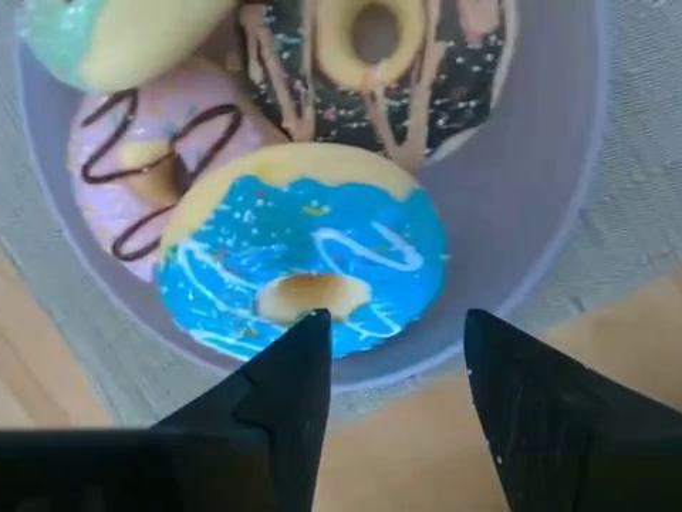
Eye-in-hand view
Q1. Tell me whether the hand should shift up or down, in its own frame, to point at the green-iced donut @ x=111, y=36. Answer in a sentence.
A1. In the gripper frame, pointing straight at the green-iced donut @ x=111, y=36 requires the gripper to move up.

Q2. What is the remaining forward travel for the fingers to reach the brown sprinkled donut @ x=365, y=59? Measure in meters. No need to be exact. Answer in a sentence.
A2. To be level with the brown sprinkled donut @ x=365, y=59, the gripper must still advance 0.03 m.

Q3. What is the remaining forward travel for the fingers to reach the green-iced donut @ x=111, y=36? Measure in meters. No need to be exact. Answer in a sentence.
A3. To be level with the green-iced donut @ x=111, y=36, the gripper must still advance 0.02 m.

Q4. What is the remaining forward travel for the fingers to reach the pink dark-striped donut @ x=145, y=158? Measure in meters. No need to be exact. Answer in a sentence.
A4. To be level with the pink dark-striped donut @ x=145, y=158, the gripper must still advance 0.05 m.

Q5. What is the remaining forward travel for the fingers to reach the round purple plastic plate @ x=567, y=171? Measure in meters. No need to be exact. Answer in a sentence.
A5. To be level with the round purple plastic plate @ x=567, y=171, the gripper must still advance 0.03 m.

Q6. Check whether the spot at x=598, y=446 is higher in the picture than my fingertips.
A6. No.

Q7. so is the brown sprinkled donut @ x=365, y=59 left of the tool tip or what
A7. Yes.

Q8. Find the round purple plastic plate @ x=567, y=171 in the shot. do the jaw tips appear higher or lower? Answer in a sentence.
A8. In the shot, the jaw tips appear lower than the round purple plastic plate @ x=567, y=171.

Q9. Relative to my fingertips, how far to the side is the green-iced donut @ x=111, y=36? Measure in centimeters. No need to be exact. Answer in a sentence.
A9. The sideways correction needed to align the end effector with the green-iced donut @ x=111, y=36 is 7 cm to the left.

